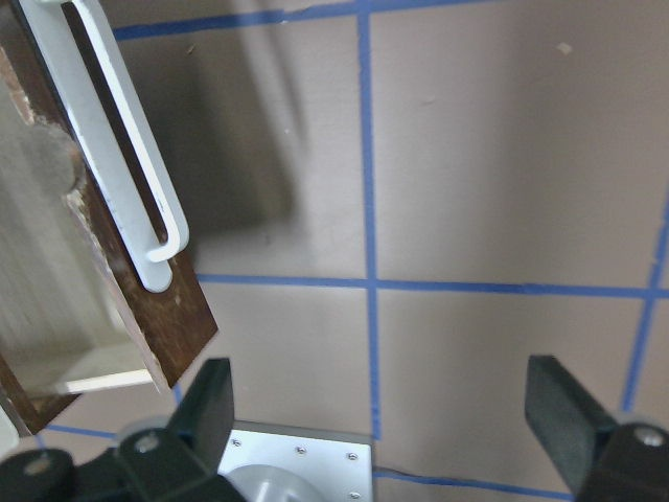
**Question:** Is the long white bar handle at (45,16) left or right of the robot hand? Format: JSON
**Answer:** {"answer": "left"}

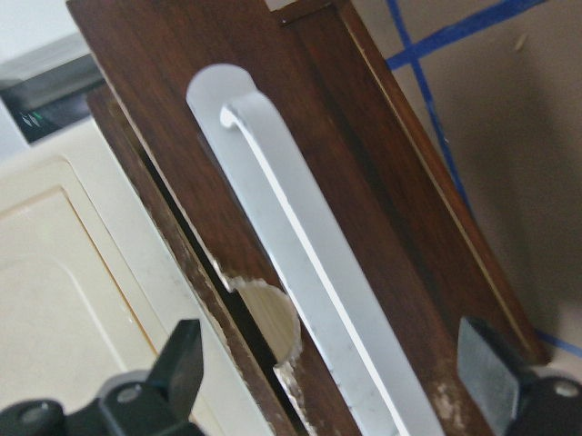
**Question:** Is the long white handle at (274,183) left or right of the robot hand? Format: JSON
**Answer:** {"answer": "left"}

